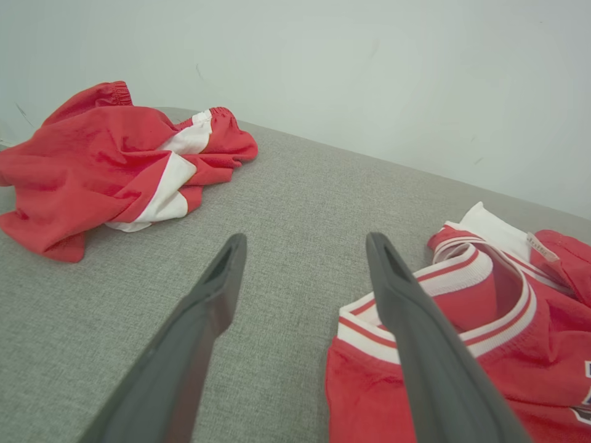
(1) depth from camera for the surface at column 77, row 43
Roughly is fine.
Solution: 61 cm.
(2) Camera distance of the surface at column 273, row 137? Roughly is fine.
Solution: 43 cm.
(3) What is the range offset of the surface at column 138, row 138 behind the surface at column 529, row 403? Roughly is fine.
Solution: 10 cm.
